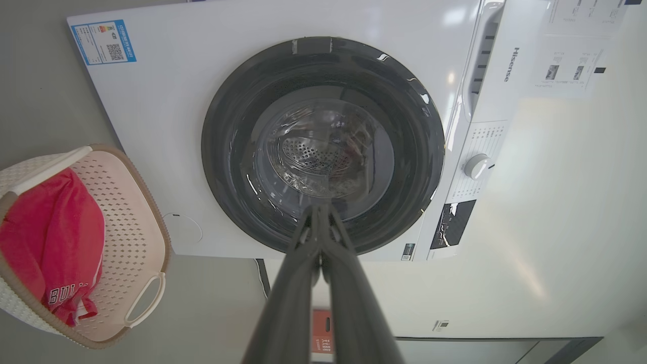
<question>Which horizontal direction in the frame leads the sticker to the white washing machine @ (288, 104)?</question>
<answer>right</answer>
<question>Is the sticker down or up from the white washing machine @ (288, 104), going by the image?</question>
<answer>up</answer>
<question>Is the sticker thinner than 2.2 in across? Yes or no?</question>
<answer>no</answer>
